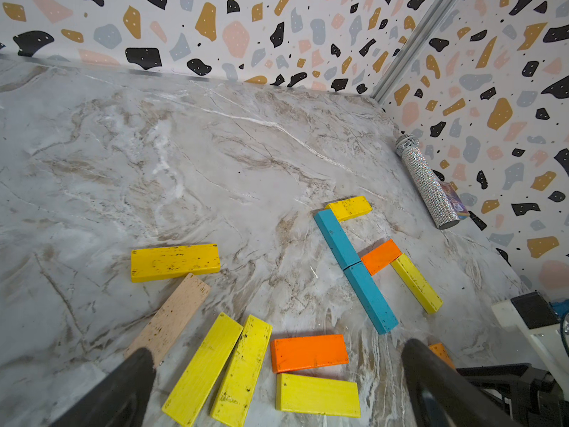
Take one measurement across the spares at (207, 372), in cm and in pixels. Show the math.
Physical size ≈ 2.9 cm
Edge pixels: (190, 362), (217, 378)
Size in the image = √((217 - 190)² + (378 - 362)²) = 31 px
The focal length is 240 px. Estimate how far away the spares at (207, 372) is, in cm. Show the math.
Distance = focal length · physical size / size in the image = 240 · 2.9 / 31 = 22.5 cm
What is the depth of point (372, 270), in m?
0.353
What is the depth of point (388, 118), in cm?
67.9
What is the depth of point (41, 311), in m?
0.211
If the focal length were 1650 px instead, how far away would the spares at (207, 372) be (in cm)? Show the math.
Distance = focal length · physical size / size in the image = 1650 · 2.9 / 31 = 154.4 cm
